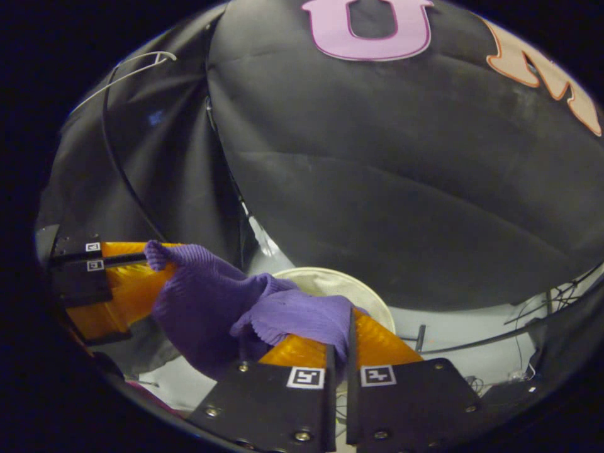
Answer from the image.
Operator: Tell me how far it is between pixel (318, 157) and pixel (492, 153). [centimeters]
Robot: 39.4
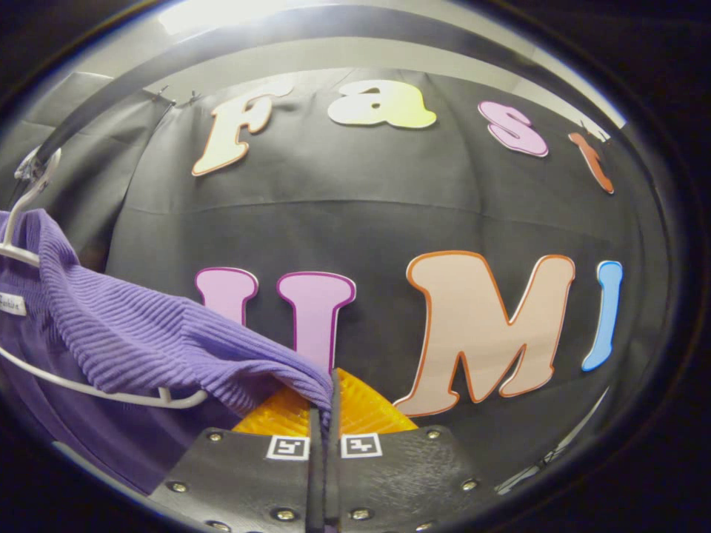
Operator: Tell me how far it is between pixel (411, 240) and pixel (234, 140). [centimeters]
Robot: 49.3
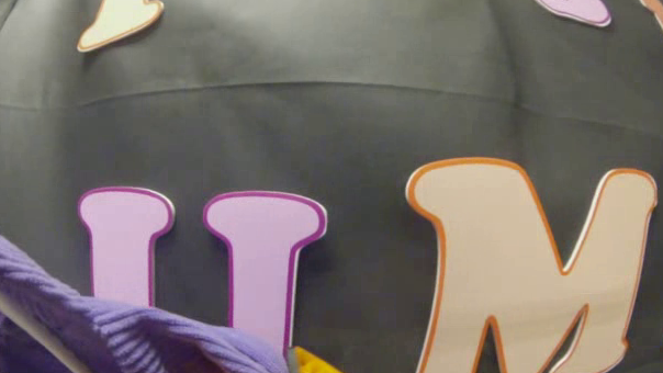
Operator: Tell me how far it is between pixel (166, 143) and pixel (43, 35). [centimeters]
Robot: 42.8
